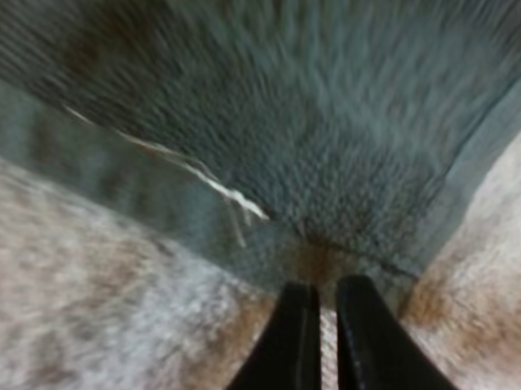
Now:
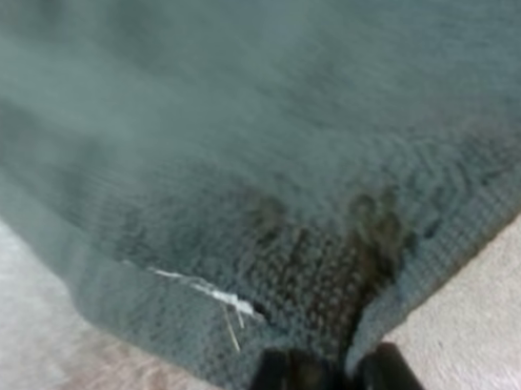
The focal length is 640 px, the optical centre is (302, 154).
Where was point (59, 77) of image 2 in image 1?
out of view
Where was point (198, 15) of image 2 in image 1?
out of view
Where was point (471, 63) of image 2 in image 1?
out of view
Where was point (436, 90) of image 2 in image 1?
out of view
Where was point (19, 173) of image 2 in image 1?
out of view
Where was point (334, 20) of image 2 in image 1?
out of view
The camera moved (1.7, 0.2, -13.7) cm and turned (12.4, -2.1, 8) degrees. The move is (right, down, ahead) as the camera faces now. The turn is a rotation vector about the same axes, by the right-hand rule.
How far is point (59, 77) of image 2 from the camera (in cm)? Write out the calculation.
In image 1: out of view, so can't triangulate
Depth by eye ≈ 23.5 cm
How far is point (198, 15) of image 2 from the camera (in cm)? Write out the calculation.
In image 1: out of view, so can't triangulate
Depth by eye ≈ 24.0 cm
